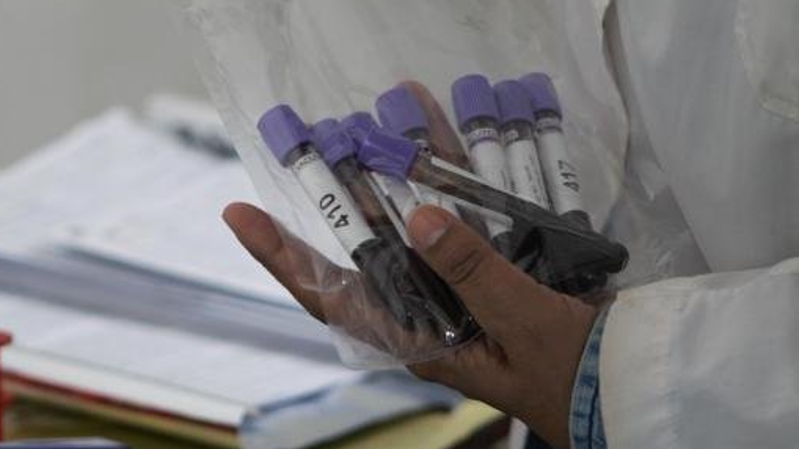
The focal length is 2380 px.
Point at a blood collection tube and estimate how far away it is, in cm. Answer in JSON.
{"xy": [504, 211], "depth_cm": 78.4}
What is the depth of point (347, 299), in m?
0.793
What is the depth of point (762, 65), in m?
0.766
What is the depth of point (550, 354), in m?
0.766
